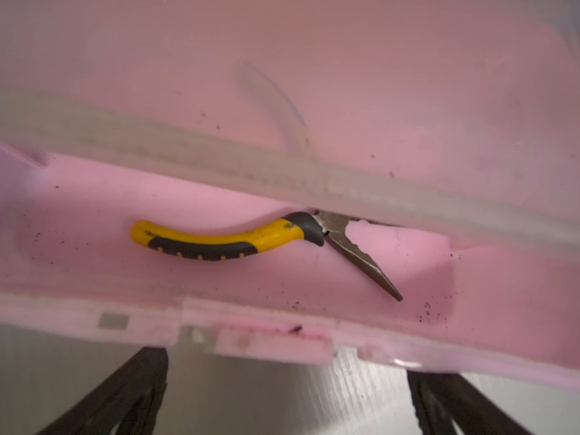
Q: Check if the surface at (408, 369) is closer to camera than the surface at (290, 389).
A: yes
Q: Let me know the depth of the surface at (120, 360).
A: 4.5 inches
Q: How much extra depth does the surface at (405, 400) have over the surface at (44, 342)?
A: 1.0 inches
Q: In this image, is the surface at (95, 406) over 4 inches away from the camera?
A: no
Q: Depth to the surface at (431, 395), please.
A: 3.2 inches
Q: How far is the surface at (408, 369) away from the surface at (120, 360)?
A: 5.0 inches
